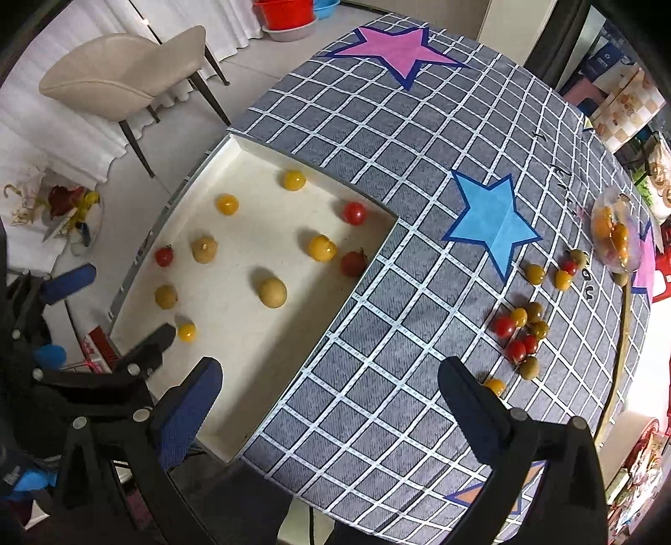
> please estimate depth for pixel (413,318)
0.231 meters.
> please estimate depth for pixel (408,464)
0.211 meters.
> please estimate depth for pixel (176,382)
0.238 meters.
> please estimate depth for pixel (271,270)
0.244 meters.
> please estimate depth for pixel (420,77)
0.265 meters.
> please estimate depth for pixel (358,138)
0.259 meters.
